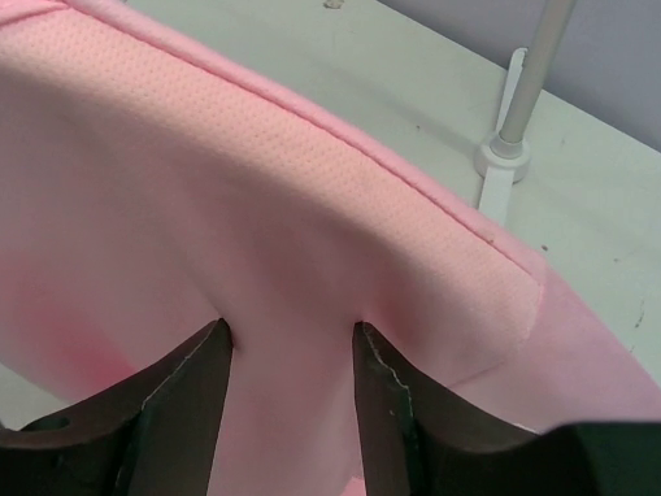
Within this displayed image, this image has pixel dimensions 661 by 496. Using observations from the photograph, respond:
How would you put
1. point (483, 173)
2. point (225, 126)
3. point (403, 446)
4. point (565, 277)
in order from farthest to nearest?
point (483, 173), point (565, 277), point (225, 126), point (403, 446)

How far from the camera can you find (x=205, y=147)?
0.12m

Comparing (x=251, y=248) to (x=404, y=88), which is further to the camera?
(x=404, y=88)

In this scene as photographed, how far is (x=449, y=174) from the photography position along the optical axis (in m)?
0.59

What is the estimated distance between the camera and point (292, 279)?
13.6 centimetres

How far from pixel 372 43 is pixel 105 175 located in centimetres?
63.9

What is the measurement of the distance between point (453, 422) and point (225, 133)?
0.248 feet

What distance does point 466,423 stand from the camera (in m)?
0.08

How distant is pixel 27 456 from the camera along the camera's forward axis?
0.04 metres

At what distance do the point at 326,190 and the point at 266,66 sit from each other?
614 millimetres

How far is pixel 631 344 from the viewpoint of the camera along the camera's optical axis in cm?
48.3

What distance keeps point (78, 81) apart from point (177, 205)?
38 mm

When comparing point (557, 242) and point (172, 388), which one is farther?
point (557, 242)

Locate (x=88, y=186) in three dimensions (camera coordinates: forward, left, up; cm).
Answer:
(14.6, 7.0, 1.8)

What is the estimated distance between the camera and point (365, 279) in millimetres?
129

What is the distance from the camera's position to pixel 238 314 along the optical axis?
5.76 inches

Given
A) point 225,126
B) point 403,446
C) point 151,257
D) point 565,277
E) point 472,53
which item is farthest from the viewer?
point 472,53

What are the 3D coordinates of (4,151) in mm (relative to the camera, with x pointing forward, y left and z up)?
(143, 93, 28)

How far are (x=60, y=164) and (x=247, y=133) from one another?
0.07 metres

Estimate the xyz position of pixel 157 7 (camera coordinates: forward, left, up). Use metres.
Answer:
(0.741, 0.250, 0.347)

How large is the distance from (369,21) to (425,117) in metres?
0.20

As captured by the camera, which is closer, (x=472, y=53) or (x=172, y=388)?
(x=172, y=388)

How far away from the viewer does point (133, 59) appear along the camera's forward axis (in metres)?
0.12
